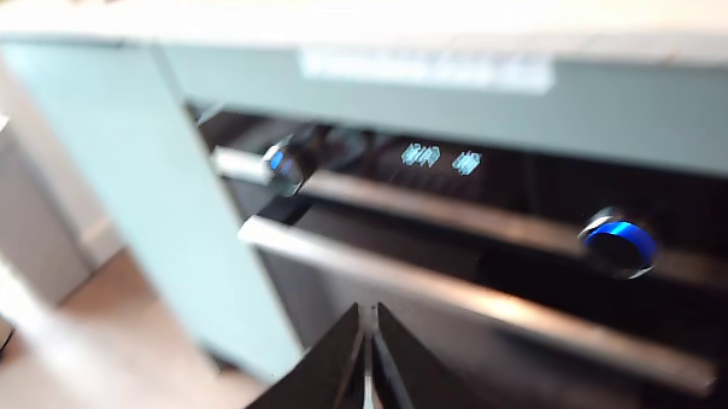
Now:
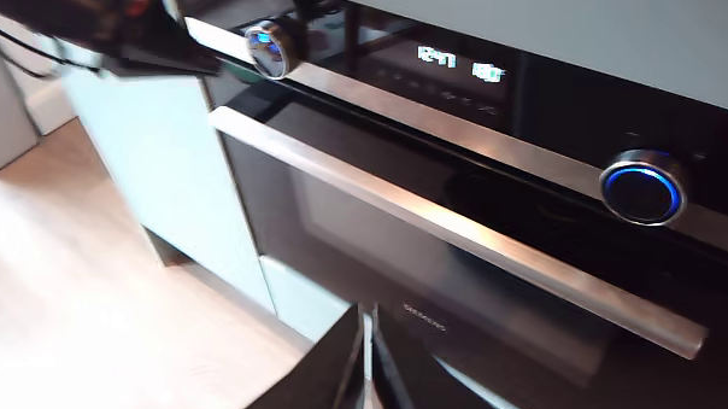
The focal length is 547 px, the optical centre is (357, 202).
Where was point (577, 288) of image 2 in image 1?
[589, 343]
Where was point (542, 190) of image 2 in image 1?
[537, 255]
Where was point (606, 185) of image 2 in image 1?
[586, 244]
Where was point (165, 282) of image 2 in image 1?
[219, 393]
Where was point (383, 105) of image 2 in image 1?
[387, 200]
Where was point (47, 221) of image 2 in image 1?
[106, 347]
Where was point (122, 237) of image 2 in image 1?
[175, 352]
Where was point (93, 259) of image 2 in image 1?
[151, 379]
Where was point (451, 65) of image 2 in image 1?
[434, 161]
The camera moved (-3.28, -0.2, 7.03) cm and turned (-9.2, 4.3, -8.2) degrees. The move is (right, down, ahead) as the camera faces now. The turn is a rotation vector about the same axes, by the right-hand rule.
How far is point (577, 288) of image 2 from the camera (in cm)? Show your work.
Same point in image 1: (589, 343)
Lens distortion: small
Corrected for the turn = (589, 343) rotated by (9.2, -4.3, 8.2) degrees = (521, 277)
Disparity in x = 521 - 577 = -56 px
Pixels from centre = 521 - 357 = 164 px
Depth = (focal length × move right - pixels from centre × move ahead) / disparity = (547 × (-3.28) - 164 × 7.03) / (-56) = (-1794.16 - 1152.92) / (-56) = -2947.08 / (-56) = 52.6 cm
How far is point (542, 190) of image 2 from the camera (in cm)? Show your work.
Same point in image 1: (537, 255)
Lens distortion: small
Corrected for the turn = (537, 255) rotated by (9.2, -4.3, 8.2) degrees = (489, 189)
Disparity in x = 489 - 542 = -53 px
Pixels from centre = 489 - 357 = 132 px
Depth = (focal length × move right - pixels from centre × move ahead) / disparity = (547 × (-3.28) - 132 × 7.03) / (-53) = (-1794.16 - 927.96) / (-53) = -2722.12 / (-53) = 51.4 cm
